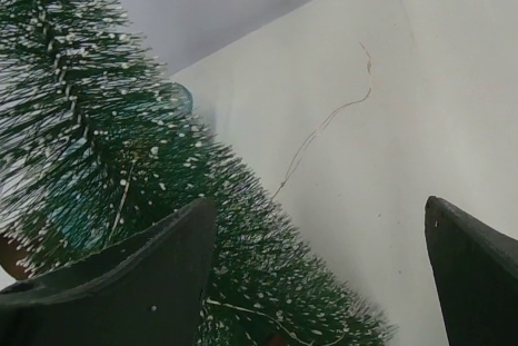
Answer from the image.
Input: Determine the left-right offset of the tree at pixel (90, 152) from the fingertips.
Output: 8.8 cm to the left
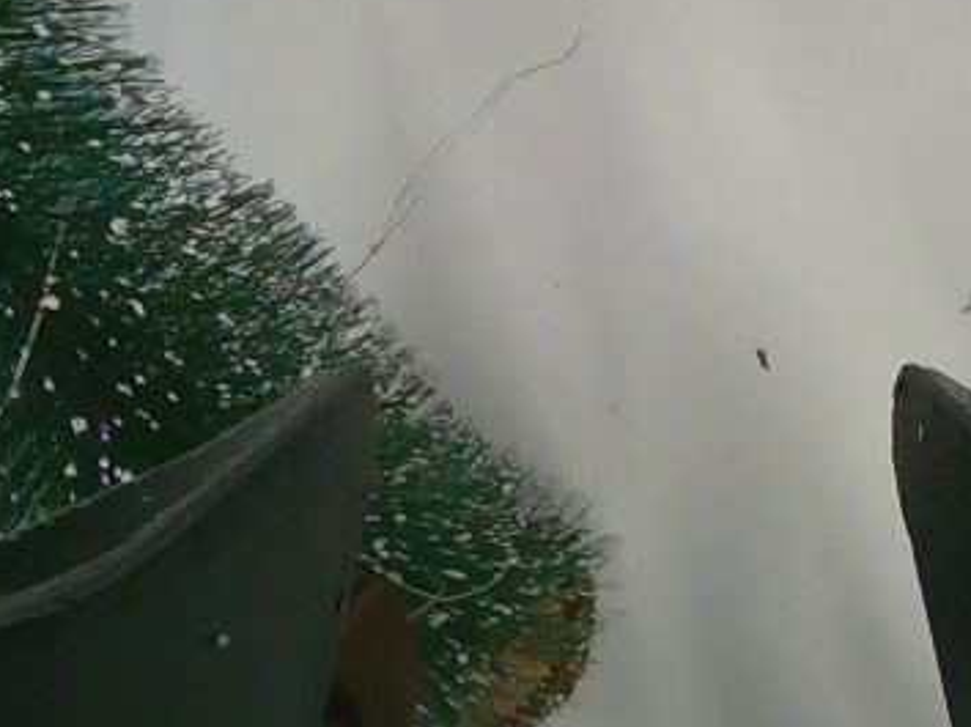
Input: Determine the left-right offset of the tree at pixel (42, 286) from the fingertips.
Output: 8.8 cm to the left
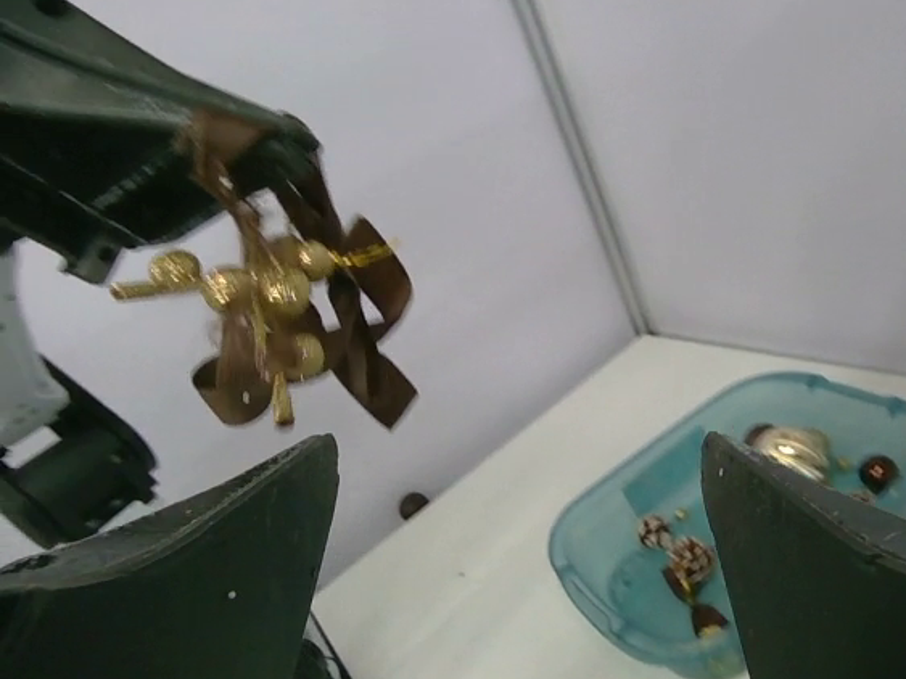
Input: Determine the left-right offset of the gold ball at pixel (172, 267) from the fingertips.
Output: 10.4 cm to the left
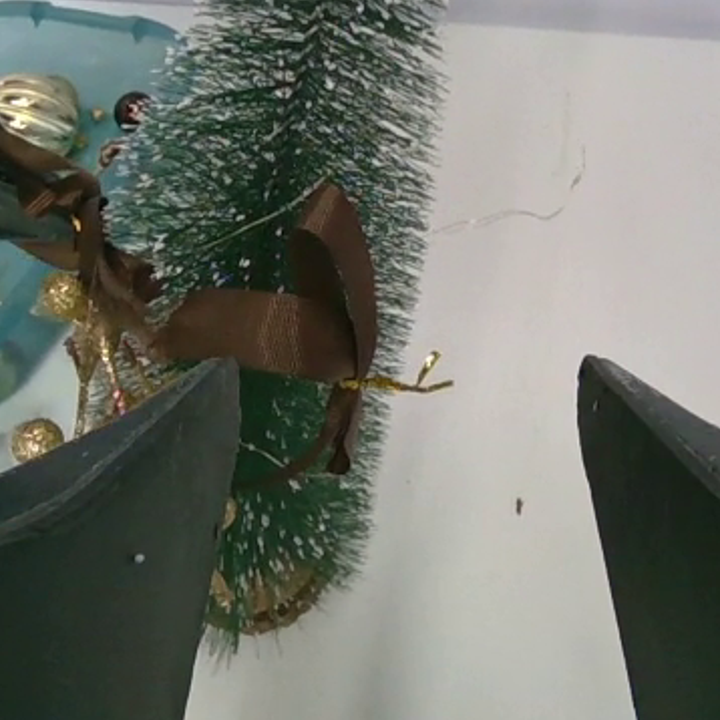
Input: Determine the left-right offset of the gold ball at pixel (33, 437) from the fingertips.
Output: 23.5 cm to the left
